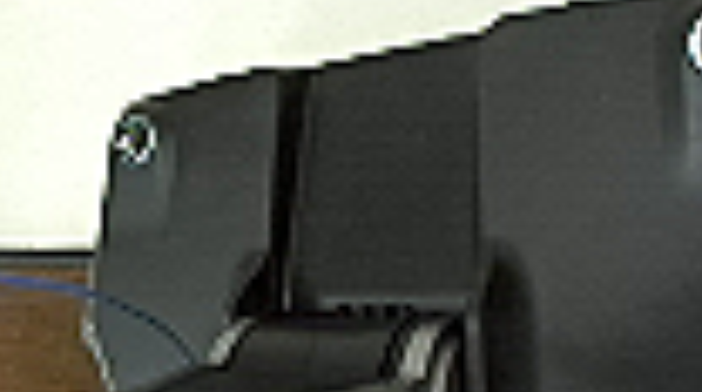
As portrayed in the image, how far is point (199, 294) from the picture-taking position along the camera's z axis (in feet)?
1.872

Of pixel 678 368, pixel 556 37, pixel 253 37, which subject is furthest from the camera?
pixel 253 37

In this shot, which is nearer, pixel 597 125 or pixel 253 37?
pixel 597 125

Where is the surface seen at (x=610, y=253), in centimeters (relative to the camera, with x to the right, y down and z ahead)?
(17.5, 3.9, 41.2)

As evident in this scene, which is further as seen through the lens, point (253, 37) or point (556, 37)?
point (253, 37)

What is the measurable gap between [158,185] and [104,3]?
0.633 meters

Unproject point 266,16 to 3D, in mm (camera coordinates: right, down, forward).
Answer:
(-128, -273, 927)

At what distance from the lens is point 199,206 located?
1.949 feet

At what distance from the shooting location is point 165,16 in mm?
1024

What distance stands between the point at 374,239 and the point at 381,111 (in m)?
0.123

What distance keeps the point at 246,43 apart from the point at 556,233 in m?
0.651

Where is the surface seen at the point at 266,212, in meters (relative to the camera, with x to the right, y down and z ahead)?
(-0.076, 0.015, 0.551)

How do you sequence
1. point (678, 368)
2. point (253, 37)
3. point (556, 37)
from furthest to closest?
point (253, 37) → point (556, 37) → point (678, 368)

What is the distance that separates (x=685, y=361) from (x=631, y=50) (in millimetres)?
211

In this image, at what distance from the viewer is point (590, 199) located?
423mm

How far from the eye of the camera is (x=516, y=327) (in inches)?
16.65

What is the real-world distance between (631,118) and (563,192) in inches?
2.68

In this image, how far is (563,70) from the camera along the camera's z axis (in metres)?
0.447

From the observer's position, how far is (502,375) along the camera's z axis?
42.0cm

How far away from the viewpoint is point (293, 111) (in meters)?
0.588

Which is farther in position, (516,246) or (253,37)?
(253,37)

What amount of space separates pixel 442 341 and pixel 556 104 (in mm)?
193

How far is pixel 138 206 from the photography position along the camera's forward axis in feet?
2.085
